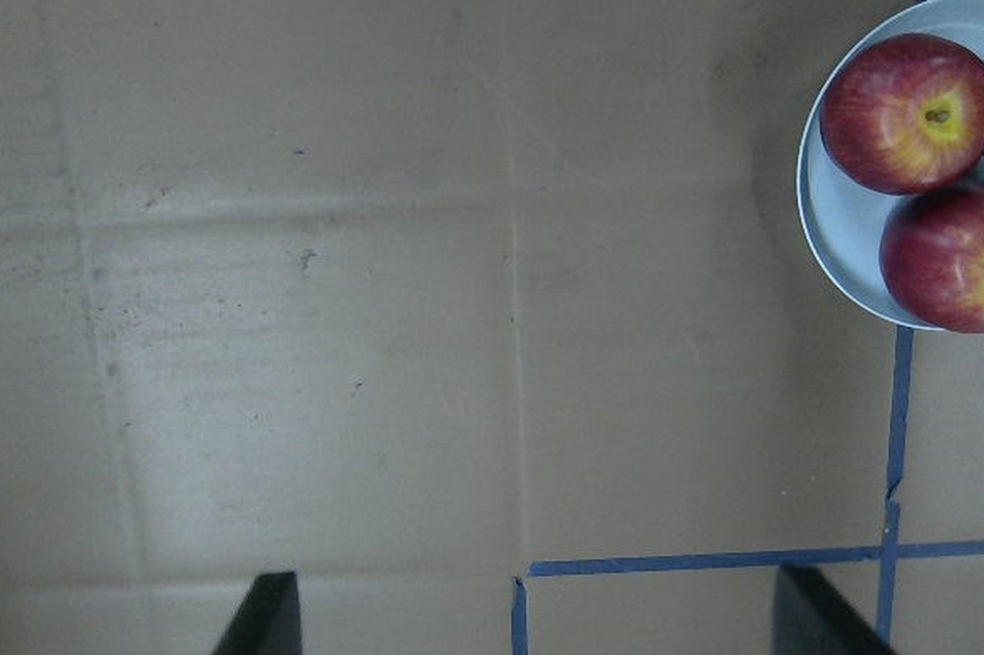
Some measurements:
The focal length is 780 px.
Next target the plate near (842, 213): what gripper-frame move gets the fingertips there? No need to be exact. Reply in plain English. 8 inches right, 3 inches up and 11 inches forward to reach the plate.
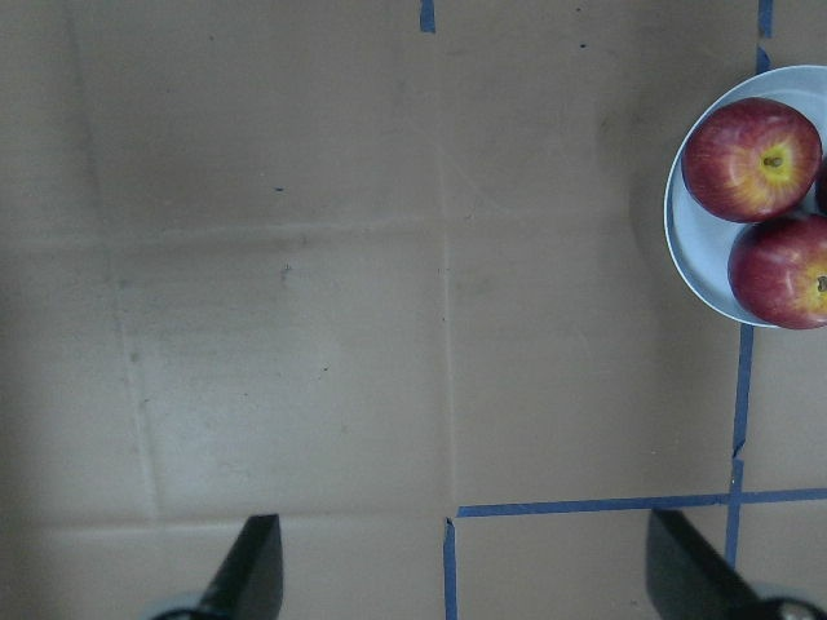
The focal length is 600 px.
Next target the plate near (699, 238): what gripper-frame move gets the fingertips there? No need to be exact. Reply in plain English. 8 inches right, 3 inches up and 11 inches forward to reach the plate.
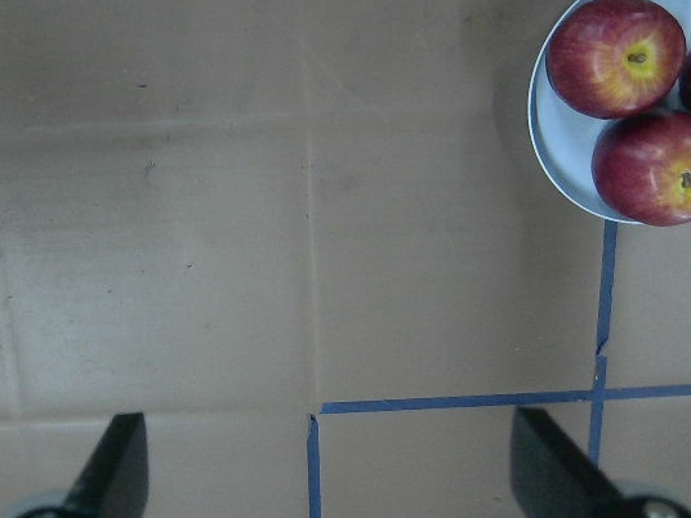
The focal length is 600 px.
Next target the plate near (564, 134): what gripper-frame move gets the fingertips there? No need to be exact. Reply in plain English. 8 inches right, 3 inches up and 11 inches forward to reach the plate.
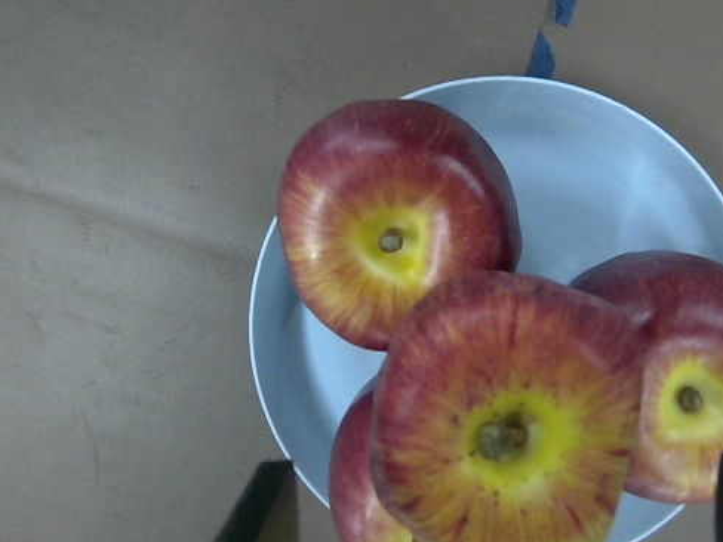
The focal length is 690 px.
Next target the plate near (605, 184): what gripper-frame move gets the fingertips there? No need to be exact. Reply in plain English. 2 inches right, 3 inches up and 4 inches forward to reach the plate.
